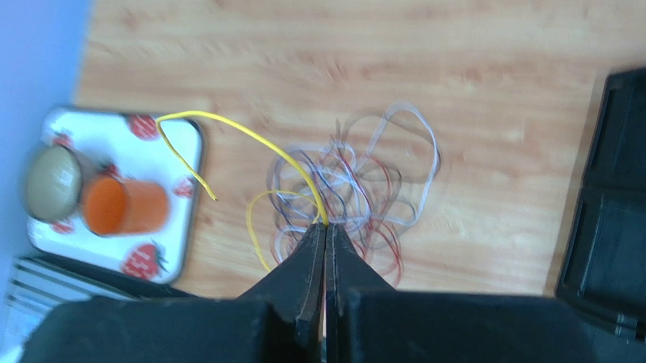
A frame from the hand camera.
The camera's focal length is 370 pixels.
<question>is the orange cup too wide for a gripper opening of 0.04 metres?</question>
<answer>yep</answer>
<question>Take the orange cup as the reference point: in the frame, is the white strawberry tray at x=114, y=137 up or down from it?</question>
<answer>up</answer>
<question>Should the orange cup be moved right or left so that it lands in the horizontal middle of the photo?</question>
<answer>right</answer>
